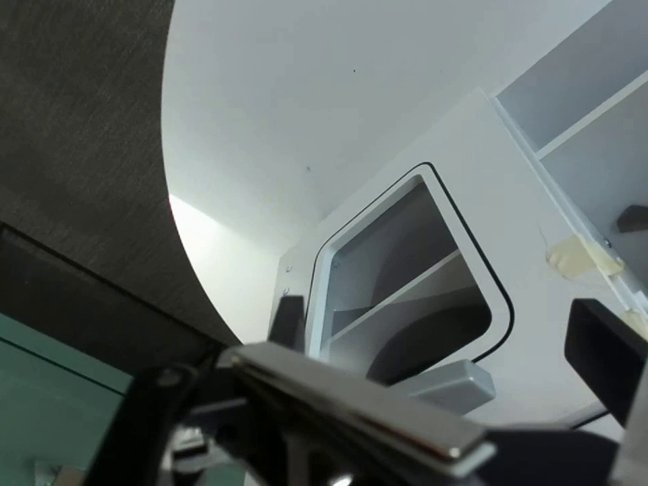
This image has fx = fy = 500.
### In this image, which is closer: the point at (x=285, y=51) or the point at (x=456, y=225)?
point at (x=456, y=225)

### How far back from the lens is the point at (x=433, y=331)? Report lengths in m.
0.317

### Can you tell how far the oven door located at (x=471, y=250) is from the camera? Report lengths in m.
0.286

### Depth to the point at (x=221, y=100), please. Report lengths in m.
0.486

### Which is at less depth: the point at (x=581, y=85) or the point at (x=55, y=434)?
point at (x=581, y=85)

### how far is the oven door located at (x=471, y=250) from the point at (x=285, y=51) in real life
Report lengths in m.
0.274

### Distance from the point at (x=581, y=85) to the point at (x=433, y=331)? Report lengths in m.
0.239

